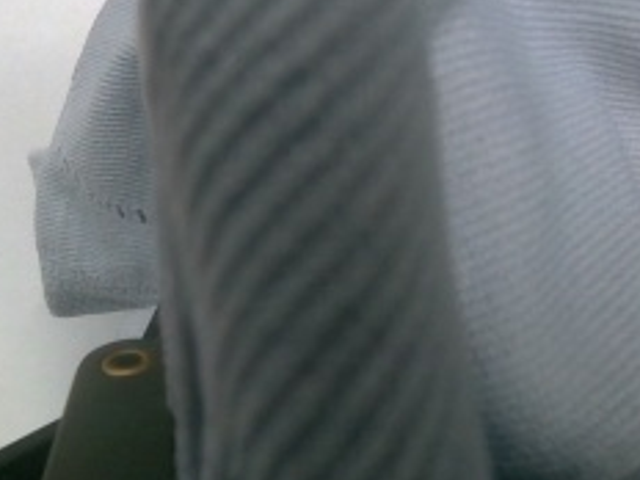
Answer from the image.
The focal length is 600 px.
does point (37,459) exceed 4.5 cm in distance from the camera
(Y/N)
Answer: Y.
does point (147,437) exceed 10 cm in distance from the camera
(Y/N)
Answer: N.
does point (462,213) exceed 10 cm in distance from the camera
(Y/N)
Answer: N.
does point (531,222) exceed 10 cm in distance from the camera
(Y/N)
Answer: N.
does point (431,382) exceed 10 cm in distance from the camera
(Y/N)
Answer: N.
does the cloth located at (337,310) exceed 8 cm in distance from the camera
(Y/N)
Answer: N.
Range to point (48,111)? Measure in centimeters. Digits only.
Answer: 27.3
